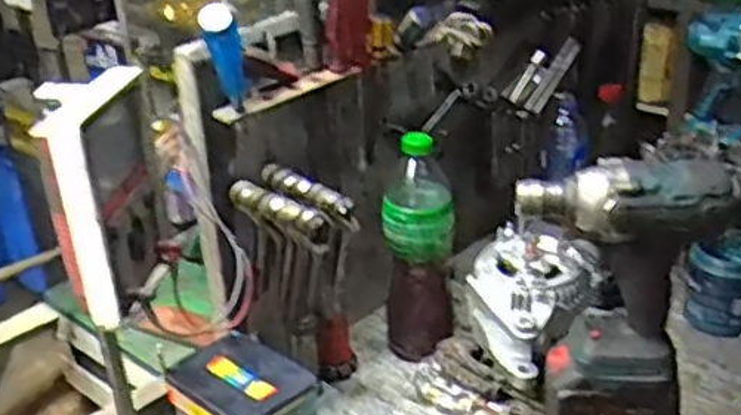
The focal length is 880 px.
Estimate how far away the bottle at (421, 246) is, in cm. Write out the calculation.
Edge pixels: (417, 131), (417, 361)
Actual size ≈ 26.0 cm
Size in pixels = 361 - 131 = 230 px
Distance from the camera = focal length * actual size / size in pixels = 880 * 26.0 / 230 = 99.5 cm
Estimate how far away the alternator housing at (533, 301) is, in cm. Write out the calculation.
Edge pixels: (587, 241), (496, 363)
Actual size ≈ 17.1 cm
Size in pixels = sqrt((587 - 496)^2 + (363 - 241)^2) = 152 px
Distance from the camera = focal length * actual size / size in pixels = 880 * 17.1 / 152 = 99.0 cm
